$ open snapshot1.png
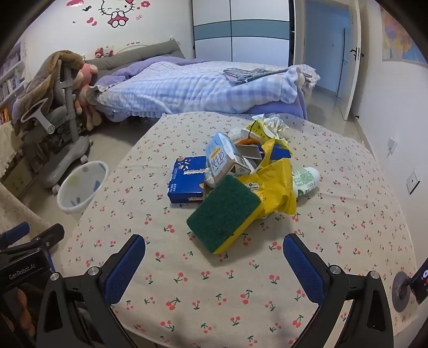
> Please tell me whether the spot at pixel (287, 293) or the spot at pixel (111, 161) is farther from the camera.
The spot at pixel (111, 161).
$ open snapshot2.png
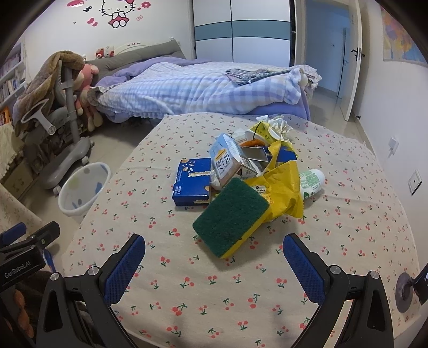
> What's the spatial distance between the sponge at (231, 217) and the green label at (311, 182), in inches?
6.5 inches.
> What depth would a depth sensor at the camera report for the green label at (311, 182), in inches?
9.8 inches.
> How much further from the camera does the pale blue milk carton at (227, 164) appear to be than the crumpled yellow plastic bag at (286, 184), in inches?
2.1 inches.
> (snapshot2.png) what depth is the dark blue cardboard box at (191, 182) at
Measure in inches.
10.3 inches.
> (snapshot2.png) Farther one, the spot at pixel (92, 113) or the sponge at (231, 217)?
The spot at pixel (92, 113).
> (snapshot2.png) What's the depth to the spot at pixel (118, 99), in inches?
34.7 inches.
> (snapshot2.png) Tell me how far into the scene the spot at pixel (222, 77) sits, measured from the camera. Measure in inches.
20.8 inches.
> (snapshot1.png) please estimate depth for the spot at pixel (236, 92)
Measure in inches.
17.3 inches.
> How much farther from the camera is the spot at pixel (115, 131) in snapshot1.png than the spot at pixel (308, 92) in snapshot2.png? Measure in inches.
27.6 inches.
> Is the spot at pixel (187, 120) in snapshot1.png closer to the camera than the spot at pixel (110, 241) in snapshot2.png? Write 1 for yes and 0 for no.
0
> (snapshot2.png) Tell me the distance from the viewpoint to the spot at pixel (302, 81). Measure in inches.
15.5 inches.
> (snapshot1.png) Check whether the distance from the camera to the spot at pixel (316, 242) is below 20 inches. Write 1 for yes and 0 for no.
1
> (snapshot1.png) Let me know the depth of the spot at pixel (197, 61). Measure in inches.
61.5 inches.
